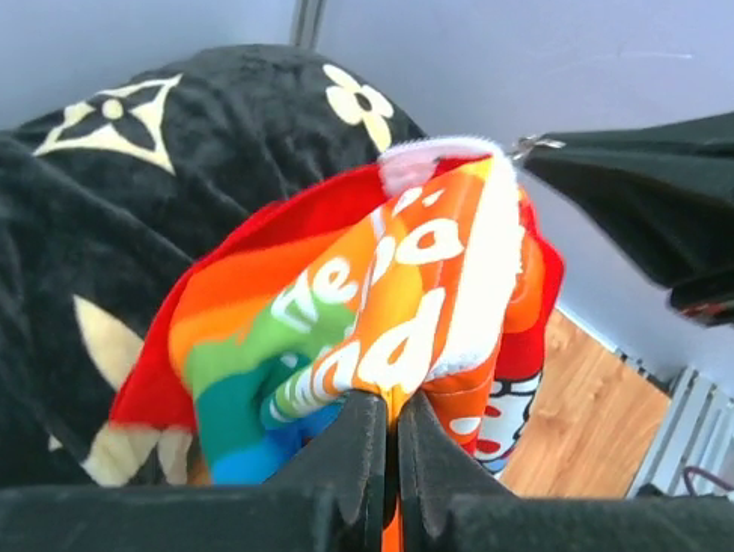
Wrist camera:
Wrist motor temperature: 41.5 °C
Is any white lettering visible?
Yes, there is.
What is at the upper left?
It is a black plush fabric with cream flower-like designs.
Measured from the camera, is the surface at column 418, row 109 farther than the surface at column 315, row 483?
Yes.
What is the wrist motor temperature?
41.5 °C
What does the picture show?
A robot gripper holds a colorful piece of fabric with white lettering, with a black plush fabric with cream designs behind it.
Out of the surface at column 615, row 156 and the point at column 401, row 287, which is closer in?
The point at column 401, row 287.
